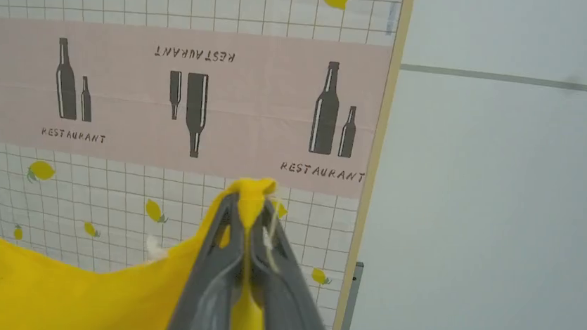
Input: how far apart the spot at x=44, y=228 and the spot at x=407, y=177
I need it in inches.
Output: 37.6 inches
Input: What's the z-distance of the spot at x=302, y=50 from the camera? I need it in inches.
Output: 27.2 inches
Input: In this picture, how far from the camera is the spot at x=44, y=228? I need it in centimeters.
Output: 83.7 centimeters
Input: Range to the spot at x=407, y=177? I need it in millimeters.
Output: 917 millimeters
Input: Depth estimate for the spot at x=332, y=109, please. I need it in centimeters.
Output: 71.2 centimeters
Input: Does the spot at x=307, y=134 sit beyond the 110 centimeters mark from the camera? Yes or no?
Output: No
